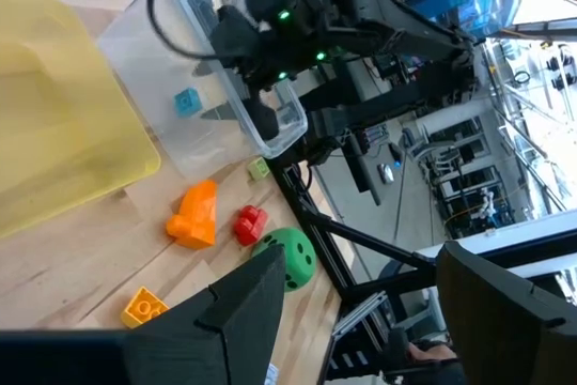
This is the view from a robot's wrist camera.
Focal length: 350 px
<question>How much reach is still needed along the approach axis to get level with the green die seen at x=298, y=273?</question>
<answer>About 14.4 in.</answer>
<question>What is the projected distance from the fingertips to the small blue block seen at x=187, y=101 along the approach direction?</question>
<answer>About 14.1 in.</answer>
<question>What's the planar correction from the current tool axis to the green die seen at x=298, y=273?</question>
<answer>2.3 in to the left, then 9.5 in down.</answer>
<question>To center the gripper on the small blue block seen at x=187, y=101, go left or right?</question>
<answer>Left.</answer>
